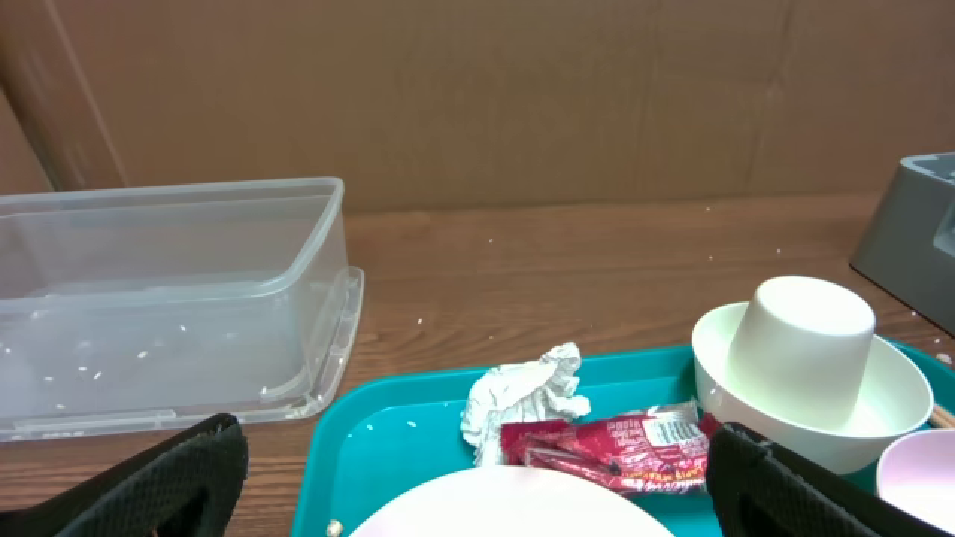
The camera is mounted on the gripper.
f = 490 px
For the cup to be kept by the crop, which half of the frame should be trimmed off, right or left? Left.
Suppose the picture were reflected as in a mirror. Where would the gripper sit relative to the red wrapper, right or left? Right.
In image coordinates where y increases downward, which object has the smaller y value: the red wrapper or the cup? The cup.
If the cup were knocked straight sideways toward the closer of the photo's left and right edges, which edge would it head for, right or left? Right.
